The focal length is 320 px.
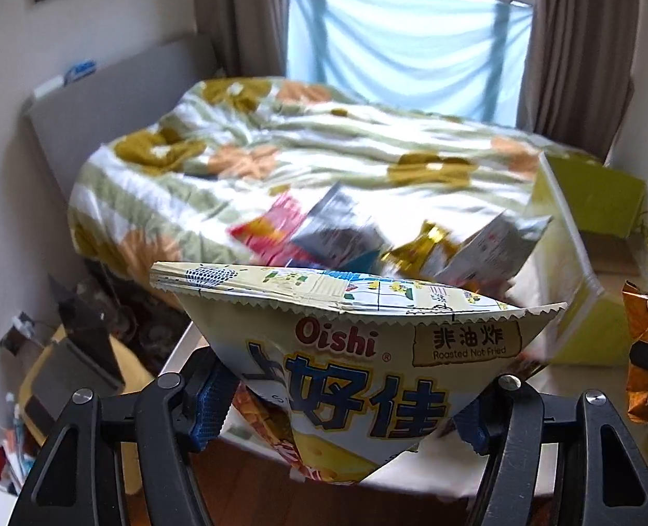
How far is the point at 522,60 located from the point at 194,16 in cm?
173.0

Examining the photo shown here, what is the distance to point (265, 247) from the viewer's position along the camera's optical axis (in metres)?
0.390

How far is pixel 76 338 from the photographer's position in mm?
644

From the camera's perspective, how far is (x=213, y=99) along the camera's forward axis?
1128mm

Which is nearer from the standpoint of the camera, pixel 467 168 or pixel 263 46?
pixel 467 168

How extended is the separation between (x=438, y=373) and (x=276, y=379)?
0.143 feet

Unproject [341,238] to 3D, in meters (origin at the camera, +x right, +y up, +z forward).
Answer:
(0.020, 0.028, 0.365)

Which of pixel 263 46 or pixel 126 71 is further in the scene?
pixel 263 46

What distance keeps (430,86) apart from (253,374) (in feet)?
5.616

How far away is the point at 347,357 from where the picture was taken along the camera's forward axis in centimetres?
7.5

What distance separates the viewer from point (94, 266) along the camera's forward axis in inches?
38.22

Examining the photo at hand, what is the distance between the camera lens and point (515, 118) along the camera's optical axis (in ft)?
4.419

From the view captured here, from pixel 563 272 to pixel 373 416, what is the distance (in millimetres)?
340

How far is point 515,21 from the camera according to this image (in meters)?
1.001

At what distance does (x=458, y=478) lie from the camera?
22.8cm

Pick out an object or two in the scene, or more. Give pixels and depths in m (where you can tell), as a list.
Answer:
- curtained window (408, 50)
- flowered quilt (320, 143): 1.058 m
- cream Oishi snack bag (356, 356): 0.074 m
- laptop (76, 367)

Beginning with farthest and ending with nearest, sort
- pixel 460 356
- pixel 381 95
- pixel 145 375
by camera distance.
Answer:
pixel 381 95
pixel 145 375
pixel 460 356

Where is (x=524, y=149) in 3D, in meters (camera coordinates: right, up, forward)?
(0.721, 0.401, 0.939)
